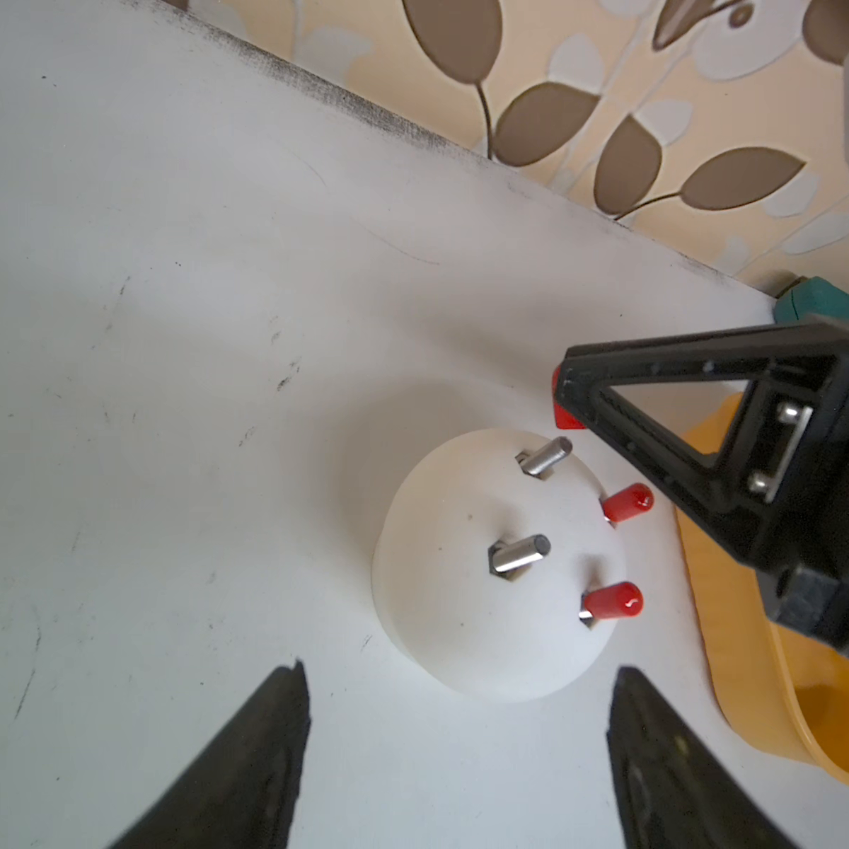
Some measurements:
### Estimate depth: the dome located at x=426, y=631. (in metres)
It's roughly 0.184m from the lens.

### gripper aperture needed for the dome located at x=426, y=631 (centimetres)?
I'd say 10.3cm.

